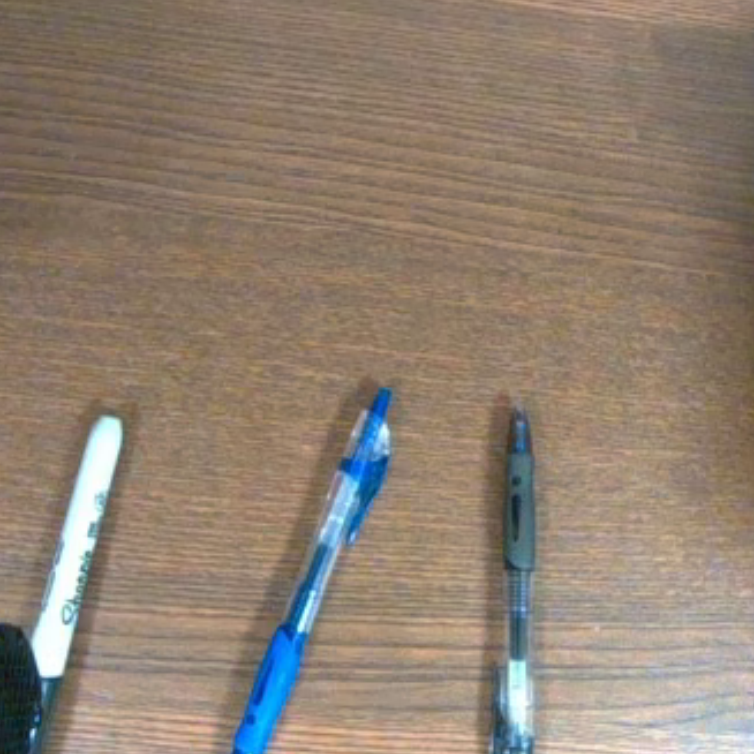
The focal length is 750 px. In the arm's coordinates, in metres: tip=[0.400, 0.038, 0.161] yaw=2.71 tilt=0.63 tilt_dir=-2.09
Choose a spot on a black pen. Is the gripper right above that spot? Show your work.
Black pen: at (517, 600)
Where the gripper would land: (375, 576)
Error right in the picture ≈ 0.050 m
Error up in the picture ≈ -0.008 m
Picture right, in the arm's axes = (cos(yaw), sin(yaw)) = (cos(2.71), sin(2.71)) = (-0.908, 0.418)
Picture up, in the arm's axes = (-sin(yaw), cos(yaw)) = (-0.418, -0.908)
Move = error right · picture right + error up · picture up = 0.050 · (-0.908, 0.418) + (-0.008) · (-0.418, -0.908) = (-0.042, 0.028) m
New position = tip + move = (0.400, 0.038) + (-0.042, 0.028) = (0.358, 0.066) m
Distance to move = √((-0.042)² + 0.028²) = 0.050 m
Lined up (within 0.02 m)? 0.050 ≥ 0.02, so no
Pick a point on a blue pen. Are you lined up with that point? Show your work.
Blue pen: at (312, 593)
Where the gripper would land: (375, 576)
Error right in the picture ≈ -0.022 m
Error up in the picture ≈ -0.006 m
Picture right, in the arm's axes = (cos(yaw), sin(yaw)) = (cos(2.71), sin(2.71)) = (-0.908, 0.418)
Picture up, in the arm's axes = (-sin(yaw), cos(yaw)) = (-0.418, -0.908)
Move = error right · picture right + error up · picture up = -0.022 · (-0.908, 0.418) + (-0.006) · (-0.418, -0.908) = (0.022, -0.004) m
New position = tip + move = (0.400, 0.038) + (0.022, -0.004) = (0.422, 0.034) m
Distance to move = √(0.022² + (-0.004)²) = 0.022 m
Lined up (within 0.02 m)? 0.022 ≥ 0.02, so no
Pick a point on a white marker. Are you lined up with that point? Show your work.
White marker: at (79, 543)
Where the gripper would land: (375, 576)
Error right in the picture ≈ -0.098 m
Error up in the picture ≈ 0.010 m
Picture right, in the arm's axes = (cos(yaw), sin(yaw)) = (cos(2.71), sin(2.71)) = (-0.908, 0.418)
Picture up, in the arm's axes = (-sin(yaw), cos(yaw)) = (-0.418, -0.908)
Move = error right · picture right + error up · picture up = -0.098 · (-0.908, 0.418) + 0.010 · (-0.418, -0.908) = (0.085, -0.050) m
New position = tip + move = (0.400, 0.038) + (0.085, -0.050) = (0.485, -0.012) m
Distance to move = √(0.085² + (-0.050)²) = 0.099 m
Lined up (within 0.02 m)? 0.099 ≥ 0.02, so no
